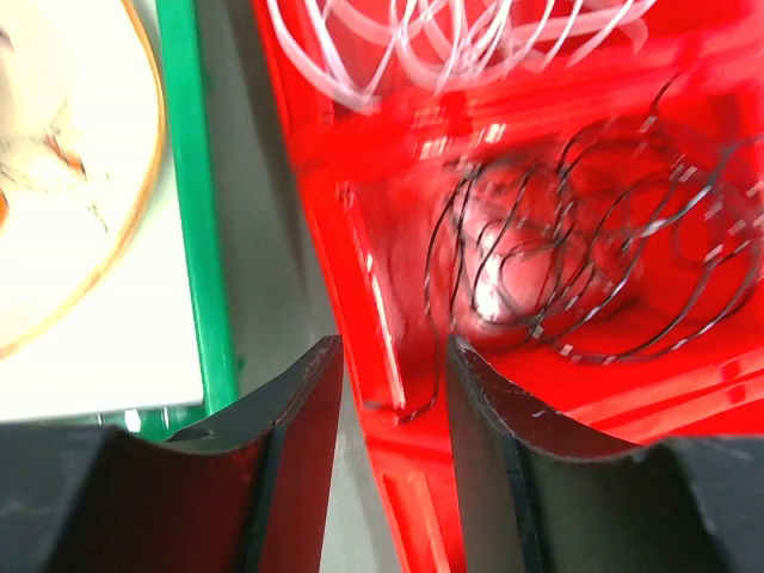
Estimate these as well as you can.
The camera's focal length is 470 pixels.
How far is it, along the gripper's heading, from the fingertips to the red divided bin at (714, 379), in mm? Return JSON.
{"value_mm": 9}
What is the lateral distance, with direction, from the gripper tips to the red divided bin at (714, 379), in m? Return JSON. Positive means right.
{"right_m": 0.128}
